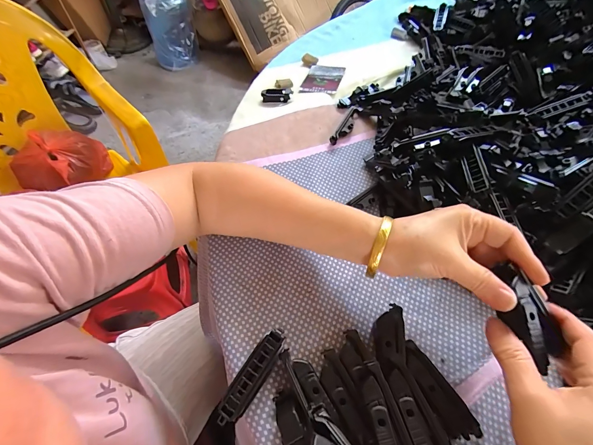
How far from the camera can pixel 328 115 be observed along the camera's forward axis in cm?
44.6

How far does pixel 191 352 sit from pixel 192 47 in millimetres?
2214

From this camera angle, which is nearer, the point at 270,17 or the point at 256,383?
the point at 256,383

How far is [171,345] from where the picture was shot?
49.3 cm

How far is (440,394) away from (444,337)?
58 millimetres

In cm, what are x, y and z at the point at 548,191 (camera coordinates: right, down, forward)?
(23.7, -2.9, 27.7)

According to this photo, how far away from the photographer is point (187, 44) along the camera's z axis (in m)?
2.03

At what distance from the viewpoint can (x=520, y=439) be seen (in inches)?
6.87

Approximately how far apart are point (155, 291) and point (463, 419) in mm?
821

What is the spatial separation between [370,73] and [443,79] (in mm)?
122

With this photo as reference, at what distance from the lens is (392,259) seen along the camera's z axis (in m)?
0.23

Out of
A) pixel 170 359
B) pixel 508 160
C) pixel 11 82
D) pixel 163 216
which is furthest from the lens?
pixel 11 82

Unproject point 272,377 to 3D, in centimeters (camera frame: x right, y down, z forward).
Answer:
(-2.2, 13.7, 26.0)

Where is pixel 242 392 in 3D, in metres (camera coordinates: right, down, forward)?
(-0.044, 0.138, 0.238)

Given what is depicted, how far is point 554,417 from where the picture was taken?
0.549 ft

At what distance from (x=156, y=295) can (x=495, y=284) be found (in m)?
0.86

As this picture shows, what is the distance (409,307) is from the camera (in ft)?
0.97

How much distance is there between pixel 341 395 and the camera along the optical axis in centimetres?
23.5

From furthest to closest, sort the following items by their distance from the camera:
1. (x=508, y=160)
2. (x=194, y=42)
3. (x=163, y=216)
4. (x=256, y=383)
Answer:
1. (x=194, y=42)
2. (x=508, y=160)
3. (x=163, y=216)
4. (x=256, y=383)

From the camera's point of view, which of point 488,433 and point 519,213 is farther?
point 519,213

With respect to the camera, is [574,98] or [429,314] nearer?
[429,314]

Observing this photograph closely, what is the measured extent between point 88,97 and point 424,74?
6.750 ft

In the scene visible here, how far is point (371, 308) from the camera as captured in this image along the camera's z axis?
294mm
